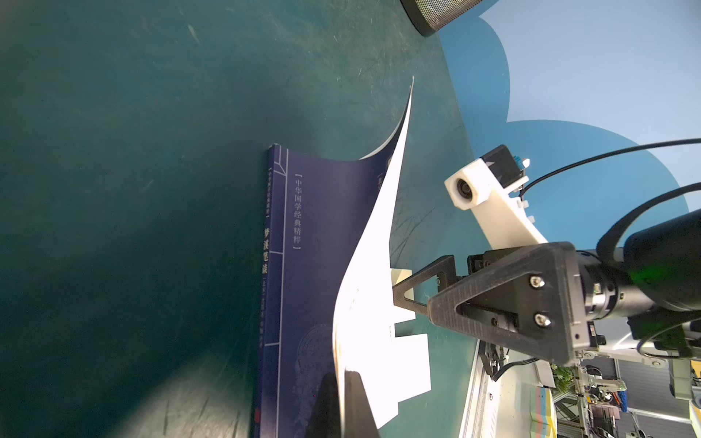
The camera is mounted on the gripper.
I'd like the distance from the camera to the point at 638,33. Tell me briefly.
In this image, the depth of the point at 638,33 is roughly 422 millimetres.
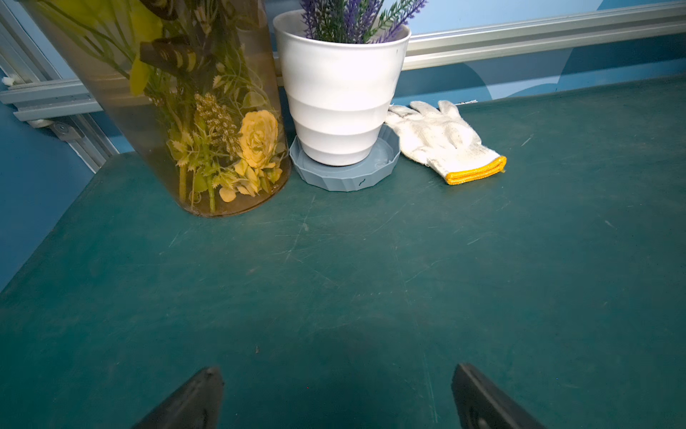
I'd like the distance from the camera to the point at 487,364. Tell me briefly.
In this image, the depth of the point at 487,364 is roughly 149 millimetres.
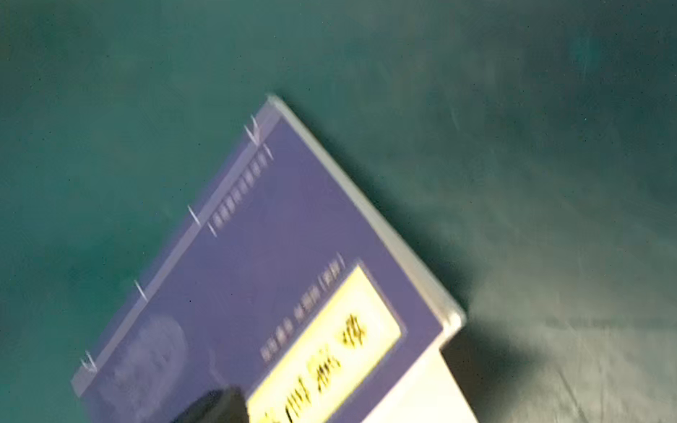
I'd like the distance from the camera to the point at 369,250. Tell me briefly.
In this image, the depth of the point at 369,250 is roughly 201 millimetres.
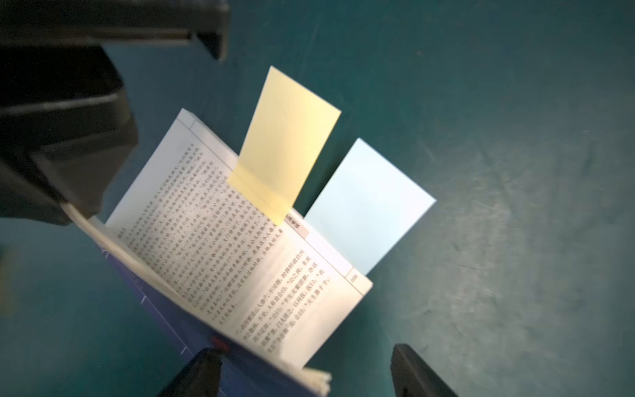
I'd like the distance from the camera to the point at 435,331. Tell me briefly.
In this image, the depth of the point at 435,331 is roughly 137 millimetres.
